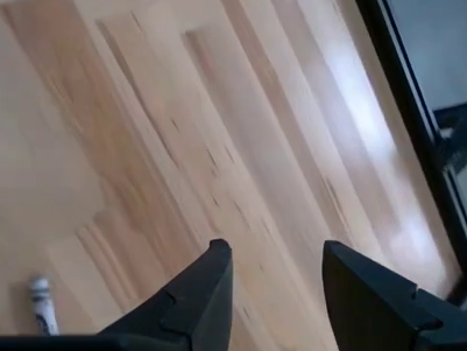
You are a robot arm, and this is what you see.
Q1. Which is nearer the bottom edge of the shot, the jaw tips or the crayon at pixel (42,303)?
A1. The crayon at pixel (42,303) is closer to the bottom edge than the jaw tips.

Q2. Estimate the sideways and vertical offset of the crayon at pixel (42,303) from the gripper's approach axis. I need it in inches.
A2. The gripper should go 4.6 inches to the left and 2.6 inches down.

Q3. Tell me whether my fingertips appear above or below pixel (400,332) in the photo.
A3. The fingertips appear above pixel (400,332) in the photo.

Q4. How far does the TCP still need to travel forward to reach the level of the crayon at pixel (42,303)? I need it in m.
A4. The crayon at pixel (42,303) is 0.063 metres ahead.

